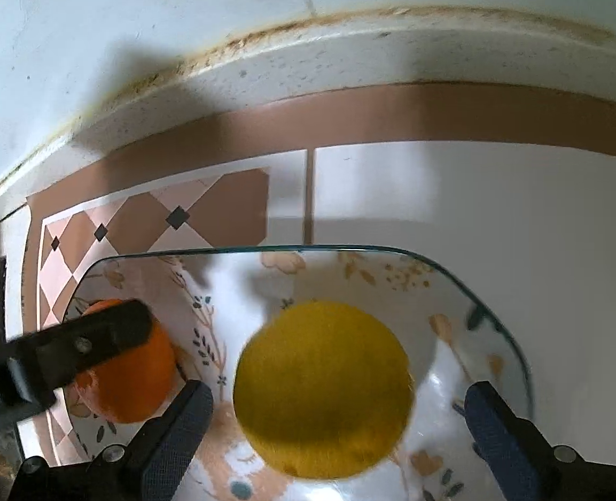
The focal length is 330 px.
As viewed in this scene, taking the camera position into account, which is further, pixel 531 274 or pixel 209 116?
pixel 209 116

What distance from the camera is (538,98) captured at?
131mm

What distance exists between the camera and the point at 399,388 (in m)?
0.09

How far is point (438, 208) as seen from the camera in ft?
0.47

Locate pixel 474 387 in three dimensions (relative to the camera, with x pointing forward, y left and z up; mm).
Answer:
(93, -56, -45)

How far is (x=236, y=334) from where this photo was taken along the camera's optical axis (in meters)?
0.16

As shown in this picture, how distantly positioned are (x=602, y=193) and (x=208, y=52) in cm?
21.5

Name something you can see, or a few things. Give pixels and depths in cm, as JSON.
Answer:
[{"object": "orange", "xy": [137, 384], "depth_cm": 13.0}, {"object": "plate", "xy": [511, 346], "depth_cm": 9.7}, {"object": "yellow citrus", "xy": [322, 390], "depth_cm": 8.2}]

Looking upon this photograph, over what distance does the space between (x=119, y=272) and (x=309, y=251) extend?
12.1cm

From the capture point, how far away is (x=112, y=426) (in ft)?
0.59

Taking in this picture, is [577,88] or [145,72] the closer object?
[577,88]

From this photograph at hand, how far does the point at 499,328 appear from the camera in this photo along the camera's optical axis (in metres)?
0.10

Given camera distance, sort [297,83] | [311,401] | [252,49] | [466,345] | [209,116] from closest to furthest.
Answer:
[311,401] → [466,345] → [252,49] → [297,83] → [209,116]

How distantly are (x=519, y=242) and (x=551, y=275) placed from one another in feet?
0.07

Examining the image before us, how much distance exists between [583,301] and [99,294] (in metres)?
0.27

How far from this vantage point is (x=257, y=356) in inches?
3.59

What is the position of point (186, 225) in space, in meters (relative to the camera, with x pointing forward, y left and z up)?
(0.188, 0.072, 0.016)

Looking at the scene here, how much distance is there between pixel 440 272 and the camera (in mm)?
110
